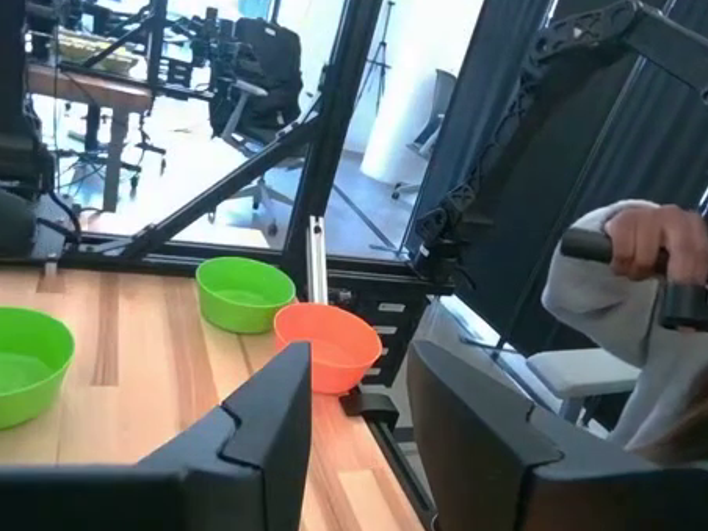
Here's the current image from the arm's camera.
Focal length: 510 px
gripper lateral delta to the green bowl at 8,345: 286 millimetres left
forward distance from the fingertips along the gripper's axis to the green bowl at 8,345: 304 millimetres
